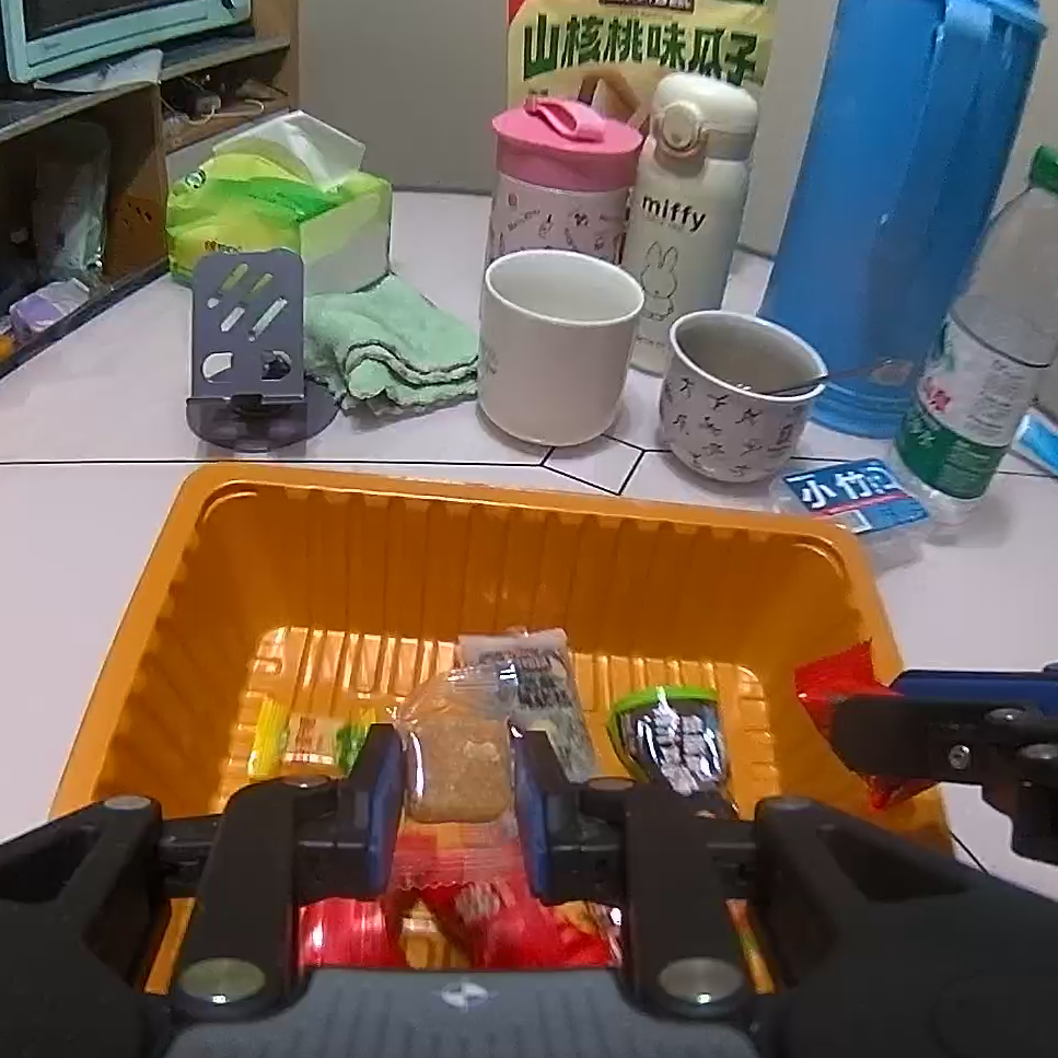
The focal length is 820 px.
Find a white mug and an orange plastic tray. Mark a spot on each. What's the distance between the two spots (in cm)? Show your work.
White mug: at (571, 347), depth: about 39.0 cm
Orange plastic tray: at (310, 589), depth: about 33.4 cm
Offset across the image: about 16.4 cm
Depth offset = 39.0 - 33.4 = 5.6 cm
Total distance = sqrt(offset across the image^2 + depth offset^2) = sqrt(16.4^2 + 5.6^2) = 17.3 cm
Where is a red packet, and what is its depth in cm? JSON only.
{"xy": [826, 683], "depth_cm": 19.4}
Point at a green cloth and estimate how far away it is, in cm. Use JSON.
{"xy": [383, 347], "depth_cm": 44.2}
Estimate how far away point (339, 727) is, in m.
0.297
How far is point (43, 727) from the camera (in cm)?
30.0
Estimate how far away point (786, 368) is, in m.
0.430
